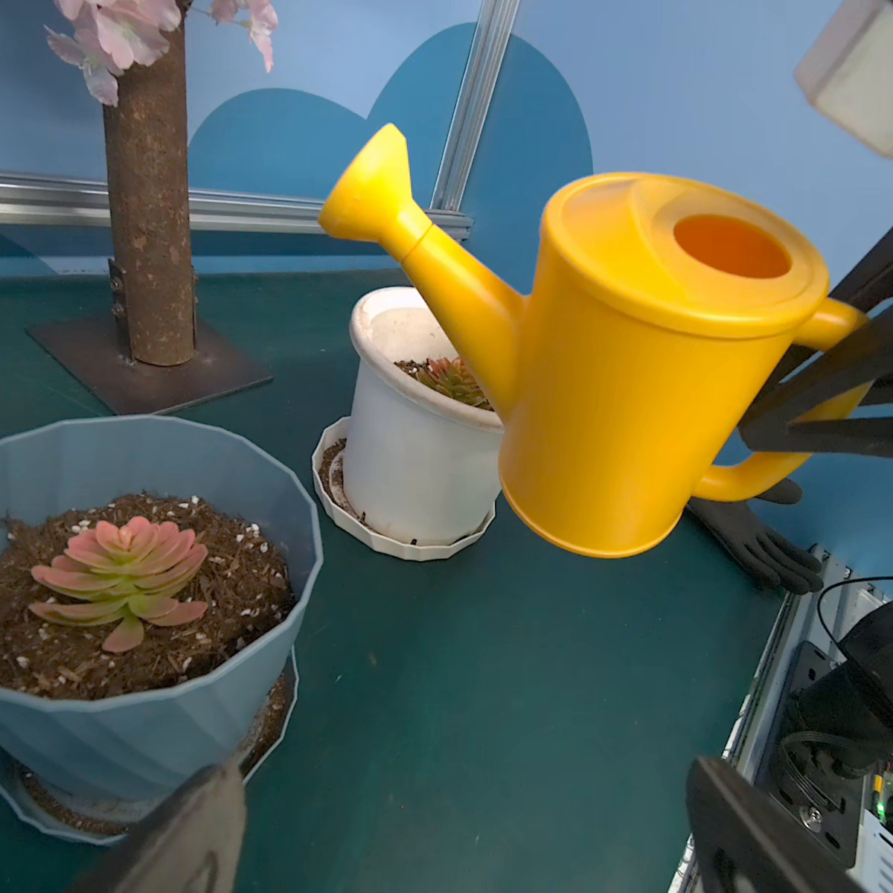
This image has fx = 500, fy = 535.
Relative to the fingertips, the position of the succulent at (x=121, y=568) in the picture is higher.
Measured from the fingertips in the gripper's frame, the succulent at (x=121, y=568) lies 14.0cm to the left, 3.2cm down and 10.5cm forward.
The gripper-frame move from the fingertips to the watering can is 4.7cm to the right, 5.0cm up and 8.8cm forward.
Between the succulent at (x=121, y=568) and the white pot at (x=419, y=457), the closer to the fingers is the succulent.
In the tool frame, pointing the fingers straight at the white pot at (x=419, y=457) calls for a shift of 3.2cm to the left and 4.9cm down.
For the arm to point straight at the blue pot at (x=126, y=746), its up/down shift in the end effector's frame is 6.1cm down.
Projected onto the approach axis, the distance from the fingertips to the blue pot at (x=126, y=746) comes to 5.2cm.
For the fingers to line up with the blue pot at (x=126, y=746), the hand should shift 11.5cm to the left.
